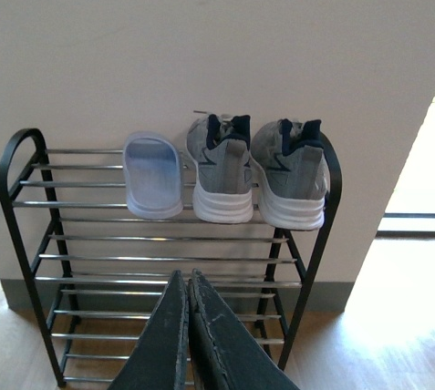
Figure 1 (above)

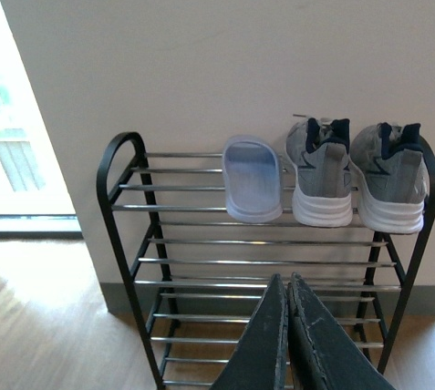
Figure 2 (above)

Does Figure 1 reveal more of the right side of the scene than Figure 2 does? Yes
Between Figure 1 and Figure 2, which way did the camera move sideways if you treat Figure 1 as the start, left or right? Left
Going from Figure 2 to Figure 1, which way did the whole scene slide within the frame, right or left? Left
